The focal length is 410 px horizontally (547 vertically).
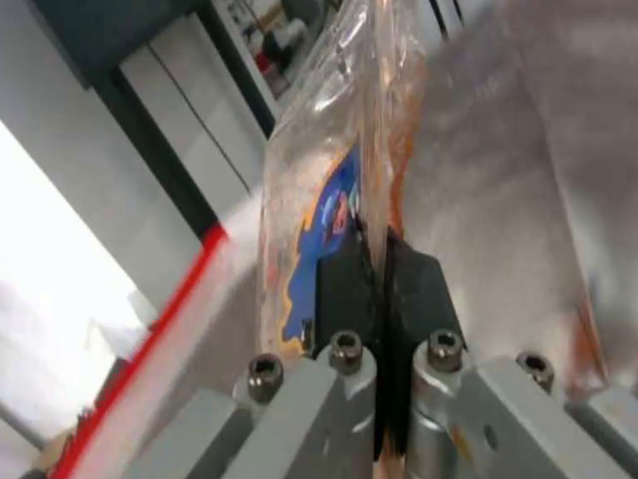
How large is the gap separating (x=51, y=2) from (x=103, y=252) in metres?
0.36

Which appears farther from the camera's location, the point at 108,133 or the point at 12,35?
the point at 108,133

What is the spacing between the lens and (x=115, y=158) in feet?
2.77

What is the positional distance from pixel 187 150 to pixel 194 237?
0.18 m

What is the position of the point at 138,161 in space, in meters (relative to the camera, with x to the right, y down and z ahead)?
(-0.391, -0.126, 0.894)

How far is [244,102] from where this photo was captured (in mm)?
1309

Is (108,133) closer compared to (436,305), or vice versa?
(436,305)

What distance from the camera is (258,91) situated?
1.32 metres

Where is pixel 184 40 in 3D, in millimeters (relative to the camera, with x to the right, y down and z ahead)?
(-365, -407, 1125)

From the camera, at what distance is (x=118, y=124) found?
0.87 metres

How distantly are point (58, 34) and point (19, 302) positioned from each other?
1.354 feet

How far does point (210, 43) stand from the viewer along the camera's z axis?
122.7cm

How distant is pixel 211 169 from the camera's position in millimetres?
1095

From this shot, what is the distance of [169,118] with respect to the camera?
1005mm

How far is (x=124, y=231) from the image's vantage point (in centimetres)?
82.5

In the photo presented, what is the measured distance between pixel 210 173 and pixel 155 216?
0.22 m

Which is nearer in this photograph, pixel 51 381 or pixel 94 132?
pixel 94 132
